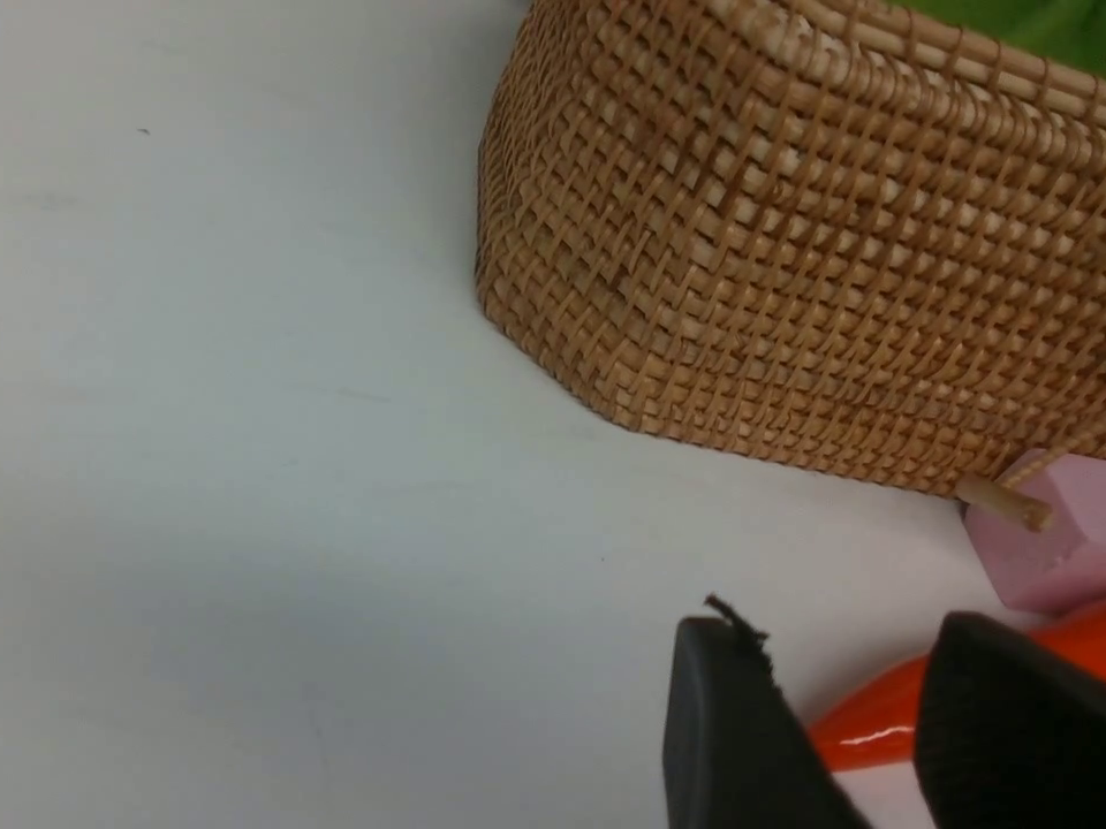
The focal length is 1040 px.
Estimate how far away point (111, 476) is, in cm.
24.6
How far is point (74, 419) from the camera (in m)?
0.254
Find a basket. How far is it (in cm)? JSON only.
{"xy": [824, 203], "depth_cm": 25.4}
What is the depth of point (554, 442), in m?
0.300
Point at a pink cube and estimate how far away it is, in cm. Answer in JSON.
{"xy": [1065, 565], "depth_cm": 29.2}
